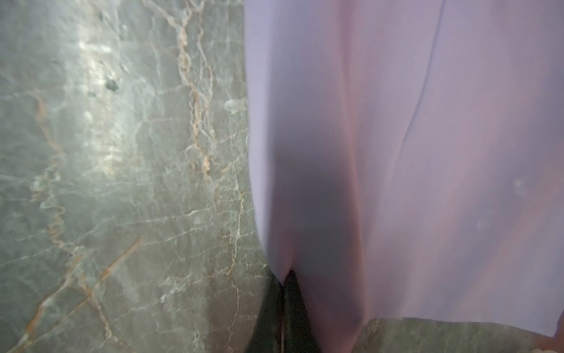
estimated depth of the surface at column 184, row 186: 8cm
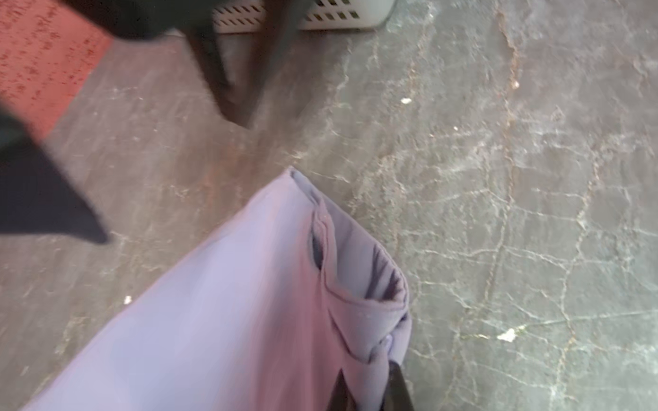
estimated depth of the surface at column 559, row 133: 15cm
